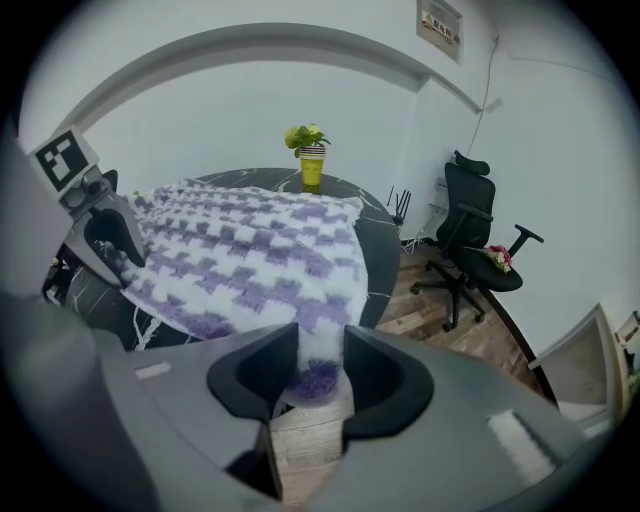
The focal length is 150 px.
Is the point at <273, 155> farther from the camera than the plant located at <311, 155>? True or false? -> True
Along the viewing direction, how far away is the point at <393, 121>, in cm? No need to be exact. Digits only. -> 78
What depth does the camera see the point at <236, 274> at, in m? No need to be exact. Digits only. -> 0.13
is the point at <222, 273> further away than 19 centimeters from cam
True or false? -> False
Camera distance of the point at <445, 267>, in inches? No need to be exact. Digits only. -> 43
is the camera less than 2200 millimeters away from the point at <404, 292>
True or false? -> True
